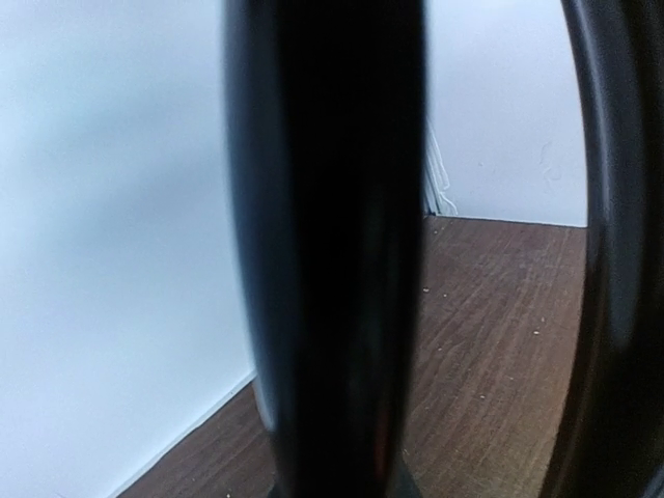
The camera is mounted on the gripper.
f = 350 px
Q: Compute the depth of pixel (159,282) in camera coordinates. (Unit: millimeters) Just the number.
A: 410
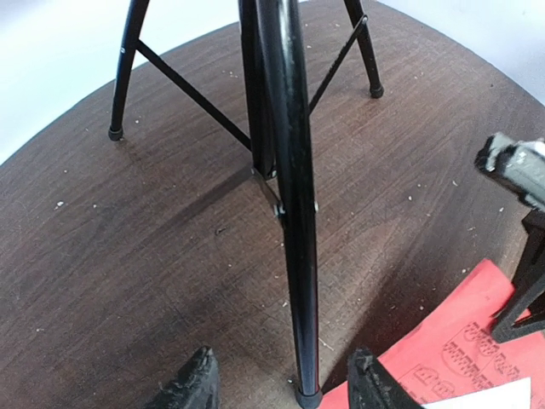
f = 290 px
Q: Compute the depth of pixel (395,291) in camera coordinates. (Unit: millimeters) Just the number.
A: 224
